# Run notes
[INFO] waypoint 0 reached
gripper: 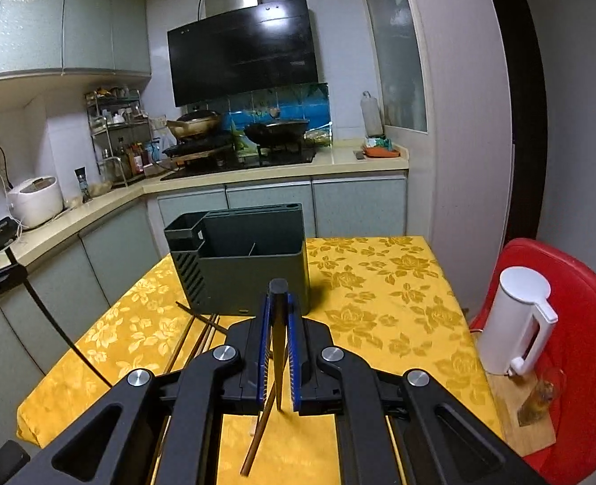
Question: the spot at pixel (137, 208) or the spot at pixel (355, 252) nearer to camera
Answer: The spot at pixel (355, 252)

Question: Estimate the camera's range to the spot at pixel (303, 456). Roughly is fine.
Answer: 217 millimetres

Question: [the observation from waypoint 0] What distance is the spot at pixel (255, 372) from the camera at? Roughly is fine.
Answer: 69 millimetres

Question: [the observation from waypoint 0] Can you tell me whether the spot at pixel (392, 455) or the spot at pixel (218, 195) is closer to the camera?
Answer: The spot at pixel (392, 455)

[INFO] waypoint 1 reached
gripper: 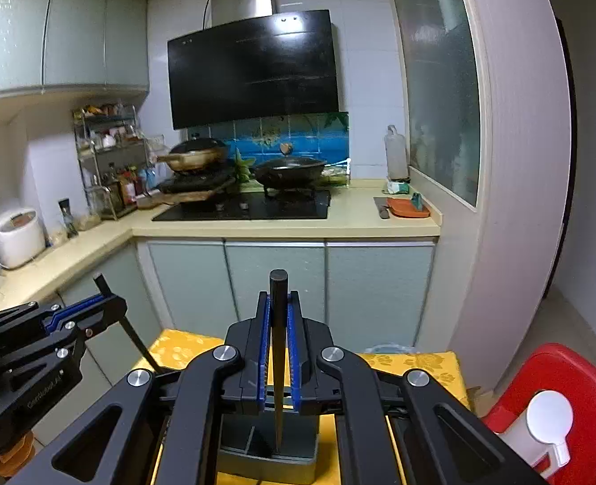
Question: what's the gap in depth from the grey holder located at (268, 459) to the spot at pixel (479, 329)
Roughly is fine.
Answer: 420 millimetres

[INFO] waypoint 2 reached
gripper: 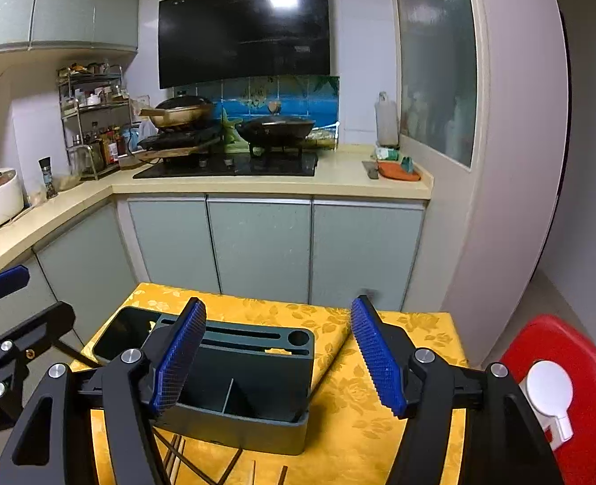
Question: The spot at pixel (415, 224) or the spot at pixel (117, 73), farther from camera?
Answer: The spot at pixel (117, 73)

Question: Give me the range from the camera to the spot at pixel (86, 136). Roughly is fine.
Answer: 952 millimetres

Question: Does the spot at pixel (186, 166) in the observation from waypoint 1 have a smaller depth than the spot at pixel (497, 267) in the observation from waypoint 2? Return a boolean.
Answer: False

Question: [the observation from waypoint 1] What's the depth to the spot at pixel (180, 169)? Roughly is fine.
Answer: 1084 millimetres

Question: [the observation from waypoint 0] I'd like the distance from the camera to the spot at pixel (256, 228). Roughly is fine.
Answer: 412 millimetres

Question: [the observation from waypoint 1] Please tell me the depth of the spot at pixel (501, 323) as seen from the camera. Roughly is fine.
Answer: 629 millimetres

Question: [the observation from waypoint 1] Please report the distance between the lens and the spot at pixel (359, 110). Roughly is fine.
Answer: 1207 millimetres

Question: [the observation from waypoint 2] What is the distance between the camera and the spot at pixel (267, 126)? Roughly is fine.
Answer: 894 millimetres

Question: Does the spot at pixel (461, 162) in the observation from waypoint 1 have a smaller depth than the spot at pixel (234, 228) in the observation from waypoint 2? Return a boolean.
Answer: True

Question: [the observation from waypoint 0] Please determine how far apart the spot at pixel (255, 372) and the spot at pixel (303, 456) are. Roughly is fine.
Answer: 235 millimetres

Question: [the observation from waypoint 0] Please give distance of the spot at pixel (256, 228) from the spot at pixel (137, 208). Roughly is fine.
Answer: 997 millimetres

